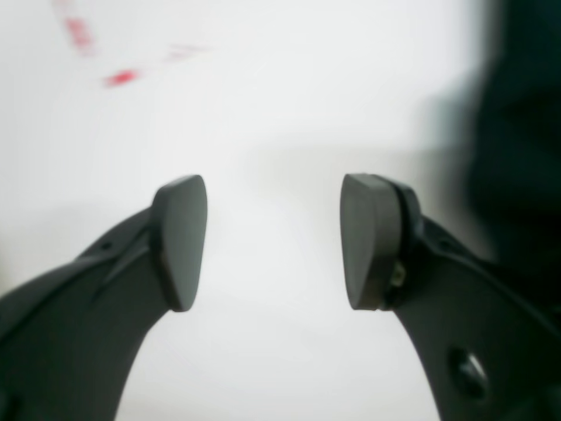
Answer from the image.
Compute the depth of the spot at pixel x=169, y=80 in camera coordinates. Answer in m. about 0.218 metres
Compute the depth of the spot at pixel x=393, y=159 in camera coordinates. Answer in m. about 0.187 metres
Compute the depth of the spot at pixel x=207, y=273 in camera coordinates. Answer in m. about 0.234 metres
